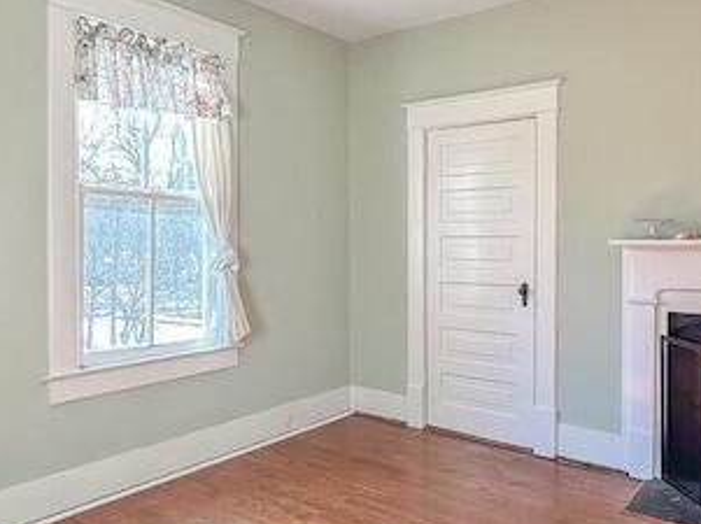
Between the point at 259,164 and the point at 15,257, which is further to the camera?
the point at 259,164

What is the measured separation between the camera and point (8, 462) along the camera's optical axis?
2.75 metres

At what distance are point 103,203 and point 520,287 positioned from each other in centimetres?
242

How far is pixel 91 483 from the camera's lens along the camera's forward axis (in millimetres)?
3039

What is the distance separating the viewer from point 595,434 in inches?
139

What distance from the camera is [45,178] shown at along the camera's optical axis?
9.35ft

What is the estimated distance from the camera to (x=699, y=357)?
2.99 meters

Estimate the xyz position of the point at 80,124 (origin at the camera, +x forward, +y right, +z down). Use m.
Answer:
(2.99, -1.30, -0.67)

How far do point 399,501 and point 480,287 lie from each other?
151cm

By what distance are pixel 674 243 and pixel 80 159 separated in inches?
116

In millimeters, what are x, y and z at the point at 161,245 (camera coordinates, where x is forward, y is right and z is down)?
(3385, -1027, -93)

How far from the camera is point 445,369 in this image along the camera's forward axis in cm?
416

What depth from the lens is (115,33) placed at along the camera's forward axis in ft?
10.1

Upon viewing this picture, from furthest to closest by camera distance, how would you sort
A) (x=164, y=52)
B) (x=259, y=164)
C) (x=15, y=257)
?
1. (x=259, y=164)
2. (x=164, y=52)
3. (x=15, y=257)

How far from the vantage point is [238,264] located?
12.2 feet

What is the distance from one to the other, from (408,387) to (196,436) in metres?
1.49

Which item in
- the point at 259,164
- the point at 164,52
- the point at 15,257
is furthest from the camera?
the point at 259,164

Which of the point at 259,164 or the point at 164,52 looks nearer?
the point at 164,52

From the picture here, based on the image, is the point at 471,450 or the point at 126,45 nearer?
the point at 126,45

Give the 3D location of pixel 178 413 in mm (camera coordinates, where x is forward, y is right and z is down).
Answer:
(3440, -951, 834)

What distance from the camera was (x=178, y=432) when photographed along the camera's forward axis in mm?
3439

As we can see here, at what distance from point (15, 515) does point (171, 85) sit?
2.19 m

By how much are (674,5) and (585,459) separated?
2548 millimetres
